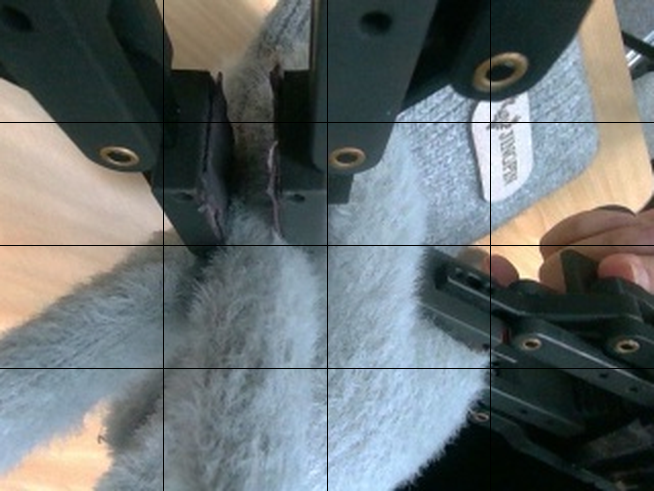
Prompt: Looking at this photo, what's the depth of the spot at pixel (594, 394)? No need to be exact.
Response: 16 centimeters

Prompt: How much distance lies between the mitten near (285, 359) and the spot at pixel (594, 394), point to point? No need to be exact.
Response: 12 centimeters

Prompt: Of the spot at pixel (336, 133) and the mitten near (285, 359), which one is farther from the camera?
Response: the mitten near (285, 359)

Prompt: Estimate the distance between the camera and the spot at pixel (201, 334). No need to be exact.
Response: 9 centimeters

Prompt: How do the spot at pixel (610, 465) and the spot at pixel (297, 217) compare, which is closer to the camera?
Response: the spot at pixel (297, 217)

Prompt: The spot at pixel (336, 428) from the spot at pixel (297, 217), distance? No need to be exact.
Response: 5 centimeters

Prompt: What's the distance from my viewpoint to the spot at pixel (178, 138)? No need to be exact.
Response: 8 centimeters

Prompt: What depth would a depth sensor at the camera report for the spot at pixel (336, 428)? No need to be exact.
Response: 9 centimeters

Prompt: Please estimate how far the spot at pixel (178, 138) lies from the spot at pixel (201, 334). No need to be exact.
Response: 4 centimeters

